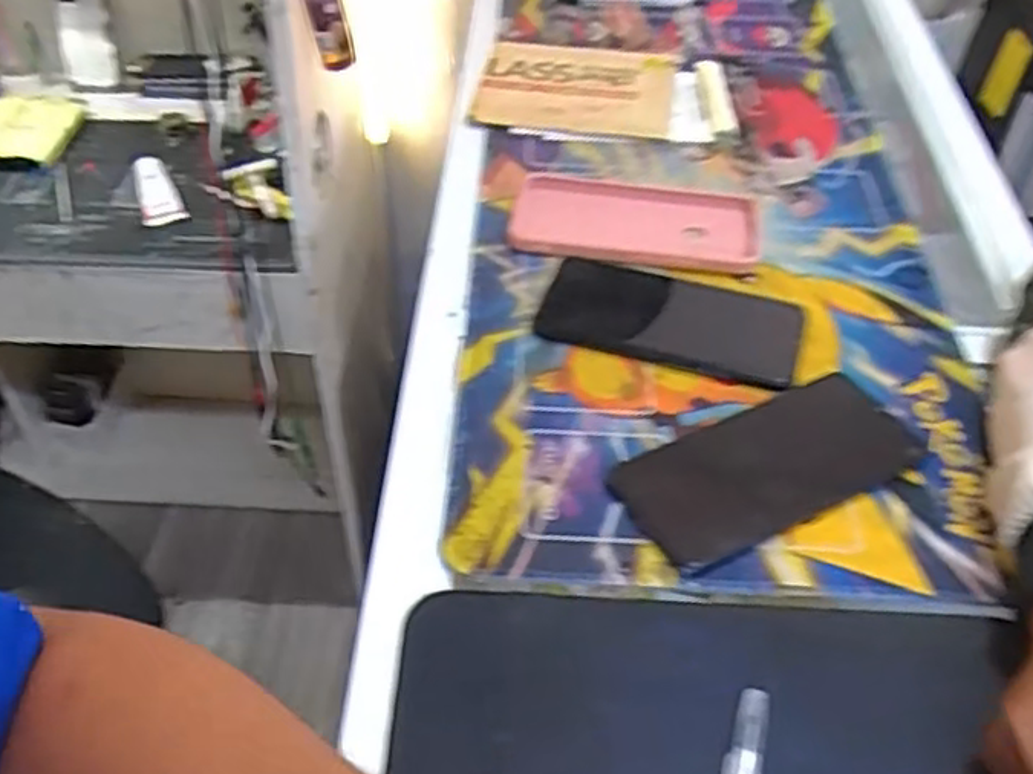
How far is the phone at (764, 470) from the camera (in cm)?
49.3
